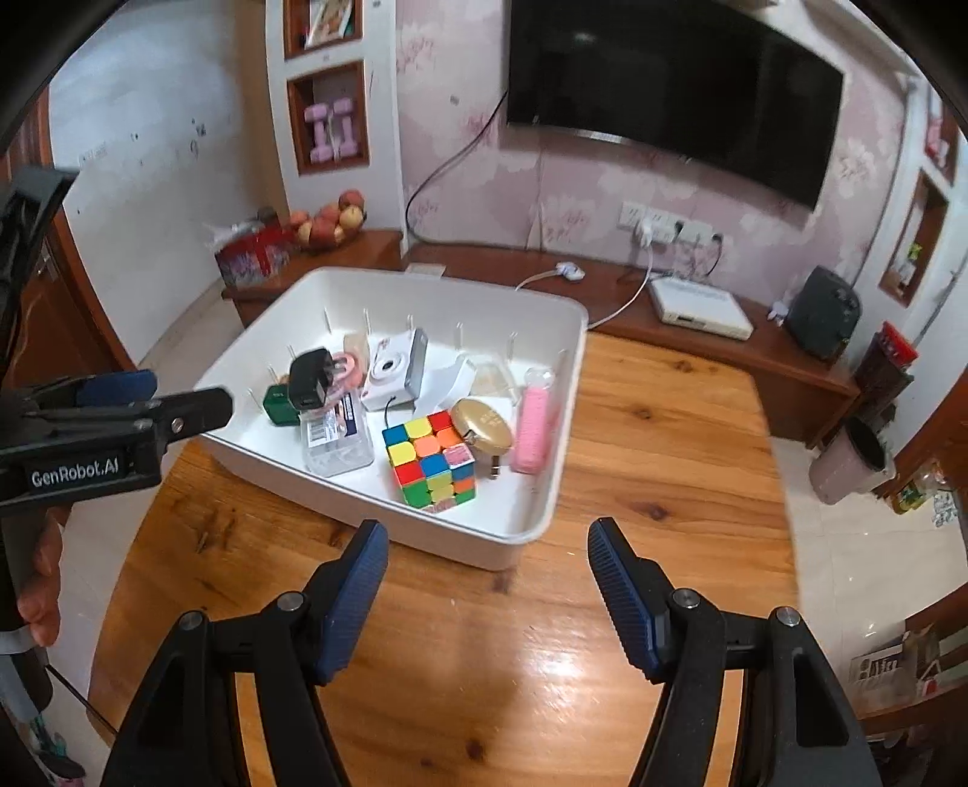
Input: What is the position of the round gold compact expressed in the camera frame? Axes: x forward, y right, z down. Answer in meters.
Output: (0.265, -0.010, -0.006)
